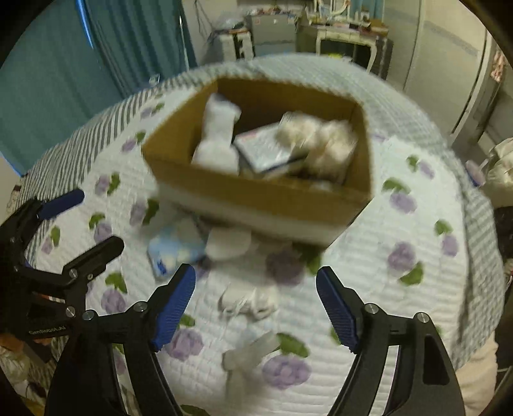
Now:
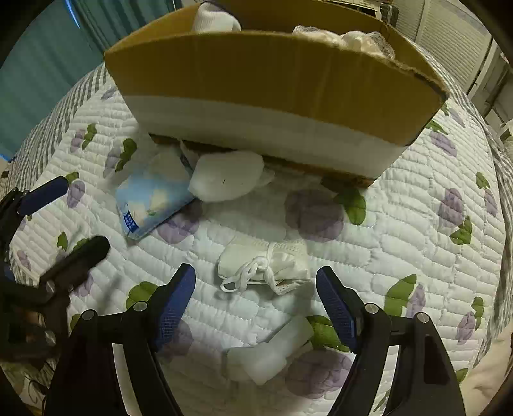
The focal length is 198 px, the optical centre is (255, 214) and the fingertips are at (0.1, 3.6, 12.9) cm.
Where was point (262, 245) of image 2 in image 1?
[249, 287]
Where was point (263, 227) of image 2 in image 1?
[251, 276]
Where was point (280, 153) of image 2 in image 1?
[263, 231]
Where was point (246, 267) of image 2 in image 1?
[238, 300]
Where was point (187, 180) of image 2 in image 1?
[202, 244]
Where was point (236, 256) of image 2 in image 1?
[233, 293]
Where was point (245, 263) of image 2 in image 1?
[238, 298]
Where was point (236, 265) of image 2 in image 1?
[233, 299]
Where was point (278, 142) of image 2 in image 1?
[262, 225]
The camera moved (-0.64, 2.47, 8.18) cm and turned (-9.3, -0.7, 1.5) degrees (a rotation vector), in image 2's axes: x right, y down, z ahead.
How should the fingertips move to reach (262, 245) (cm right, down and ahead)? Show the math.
Match in image 1: (249, 287)
Lens distortion: small
Corrected for the turn = (249, 287) rotated by (9.3, 0.7, -1.5) degrees = (253, 252)
Parallax in x = 253 - 262 = -9 px, too small to triangulate
Estimated depth ≈ 13.4 cm
Right of the camera = (x - centre x) * depth / focal length = (262 - 255) * 13.4 / 198 = 0.5 cm
Down from the camera = (y - centre y) * depth / focal length = (245 - 214) * 13.4 / 198 = 2.1 cm
Offset = (right, down, depth) - fingertips = (0.5, 2.1, 13.4) - (0.1, 3.6, 12.9) = (0.4, -1.5, 0.5) cm
Would the fingertips close on that exact spot? maybe
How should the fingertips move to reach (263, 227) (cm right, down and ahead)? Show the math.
Match in image 1: (251, 276)
Lens distortion: too large to triangulate
Estimated depth ≈ 14.4 cm
Right of the camera = (x - centre x) * depth / focal length = (263 - 255) * 14.4 / 198 = 0.6 cm
Down from the camera = (y - centre y) * depth / focal length = (227 - 214) * 14.4 / 198 = 0.9 cm
Offset = (right, down, depth) - fingertips = (0.6, 0.9, 14.4) - (0.1, 3.6, 12.9) = (0.5, -2.7, 1.5) cm
Would the fingertips close on that exact spot? no
